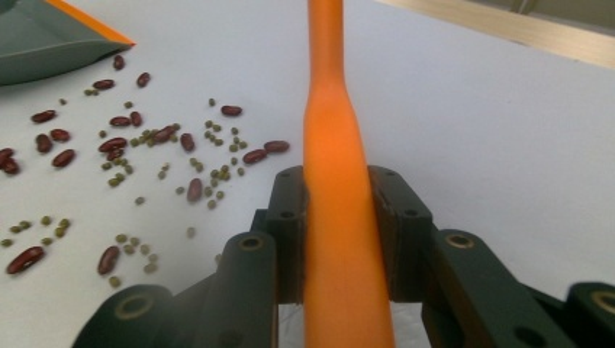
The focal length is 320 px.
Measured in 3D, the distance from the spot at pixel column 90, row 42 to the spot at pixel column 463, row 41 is 32 cm.
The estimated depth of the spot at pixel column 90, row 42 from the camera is 26 cm.
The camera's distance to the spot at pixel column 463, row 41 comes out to 27 cm.
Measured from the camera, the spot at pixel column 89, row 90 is 25 cm away.
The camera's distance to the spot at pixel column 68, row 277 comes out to 16 cm.
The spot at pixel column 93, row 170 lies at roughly 20 cm from the camera.
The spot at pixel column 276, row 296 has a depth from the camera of 6 cm.
